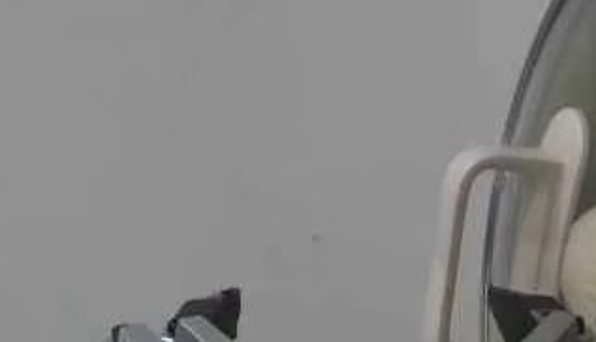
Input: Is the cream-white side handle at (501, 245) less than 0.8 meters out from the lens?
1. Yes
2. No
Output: 1
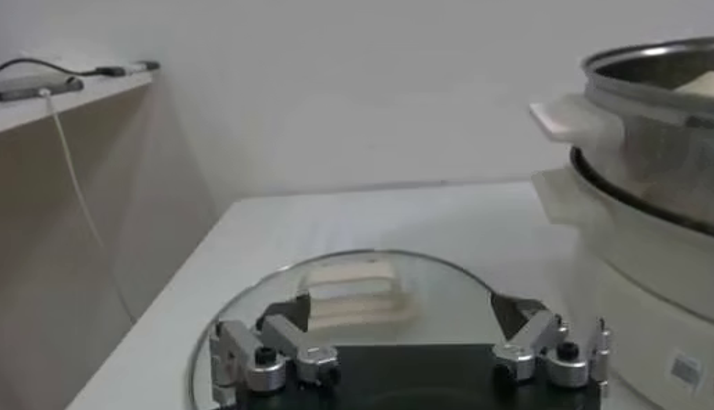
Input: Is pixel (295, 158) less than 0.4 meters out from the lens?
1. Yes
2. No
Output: 2
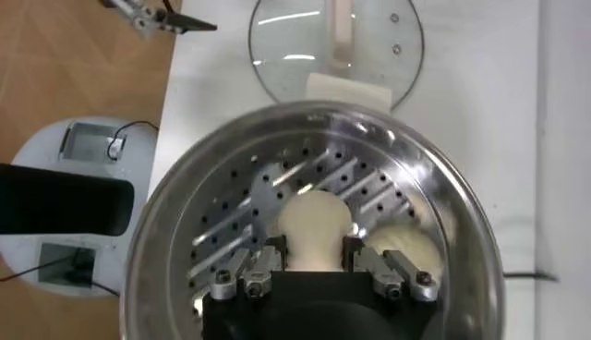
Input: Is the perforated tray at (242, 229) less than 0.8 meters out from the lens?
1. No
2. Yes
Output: 2
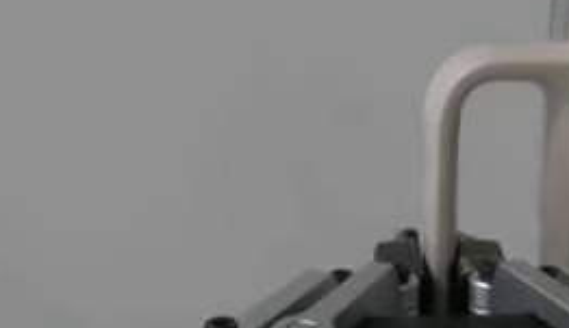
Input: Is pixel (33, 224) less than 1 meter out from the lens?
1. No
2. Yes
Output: 2
